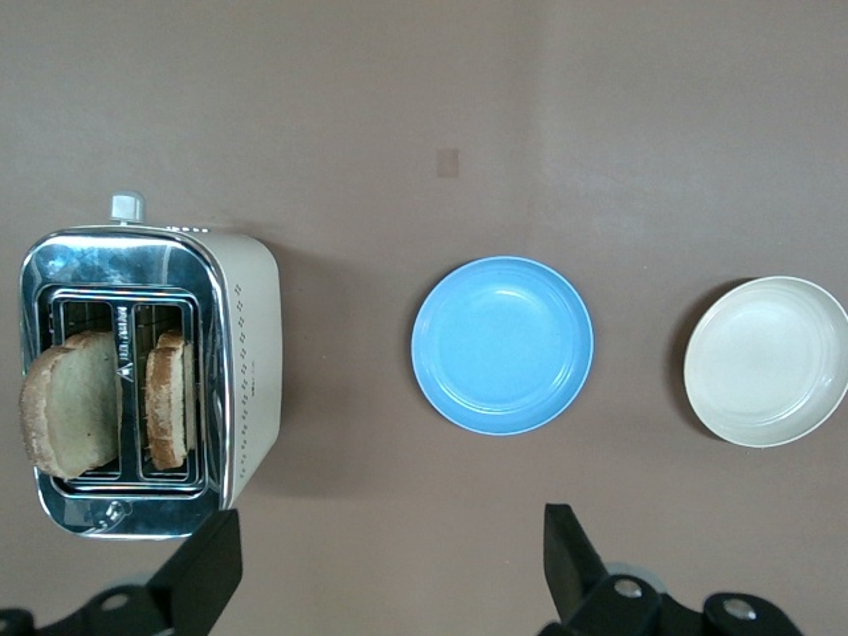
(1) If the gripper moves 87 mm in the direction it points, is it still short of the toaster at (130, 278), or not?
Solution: yes
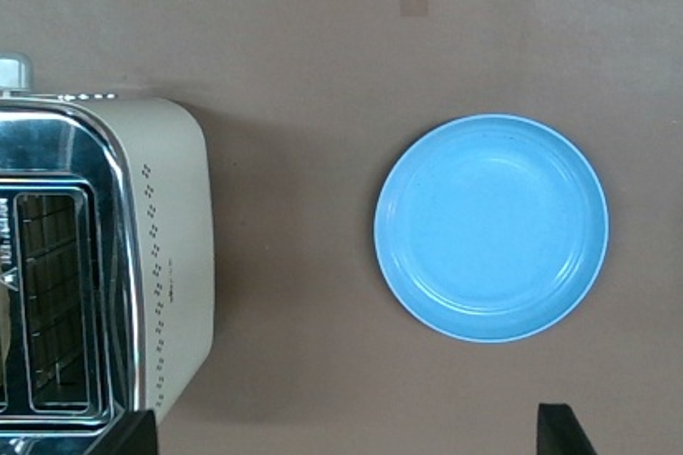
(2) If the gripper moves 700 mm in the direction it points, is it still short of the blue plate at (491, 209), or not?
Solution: no
